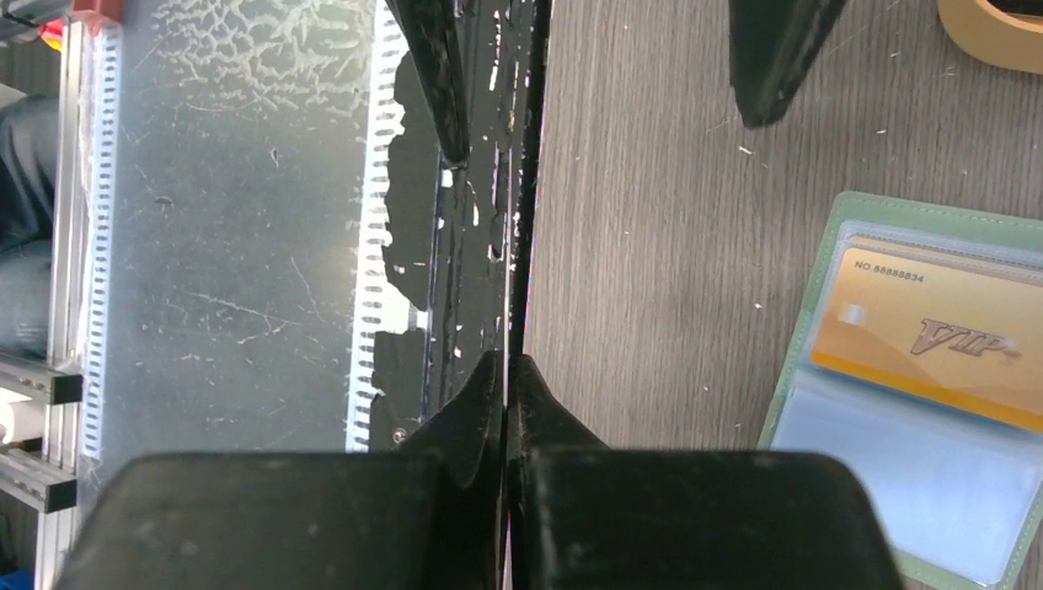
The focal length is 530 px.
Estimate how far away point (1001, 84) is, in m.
0.220
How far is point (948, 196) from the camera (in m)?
0.228
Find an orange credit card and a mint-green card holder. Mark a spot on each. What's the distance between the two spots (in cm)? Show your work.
Orange credit card: pixel (932, 325), depth ≈ 21.5 cm
Mint-green card holder: pixel (946, 466), depth ≈ 22.0 cm
Difference across the image ≈ 6.0 cm
Depth difference = 22.0 − 21.5 = 0.5 cm
Total distance = √(difference across the image² + depth difference²) = √(6.0² + 0.5²) = 6.0 cm
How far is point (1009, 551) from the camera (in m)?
0.213
